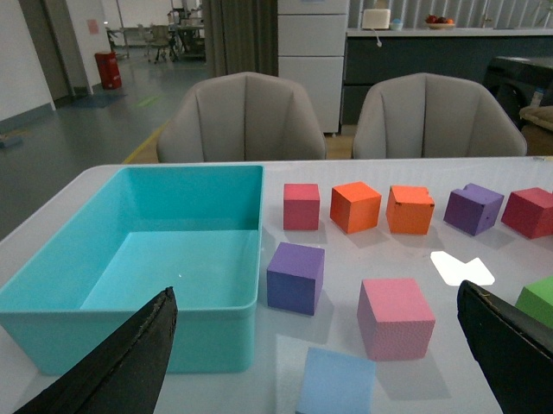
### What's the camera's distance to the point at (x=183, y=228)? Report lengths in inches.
The point at (x=183, y=228) sits about 23.1 in away.

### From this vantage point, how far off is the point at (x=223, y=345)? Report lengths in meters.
Maybe 0.323 m.

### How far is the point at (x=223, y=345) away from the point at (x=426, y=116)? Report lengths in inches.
That's roughly 37.9 in.

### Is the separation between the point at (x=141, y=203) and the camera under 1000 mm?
yes

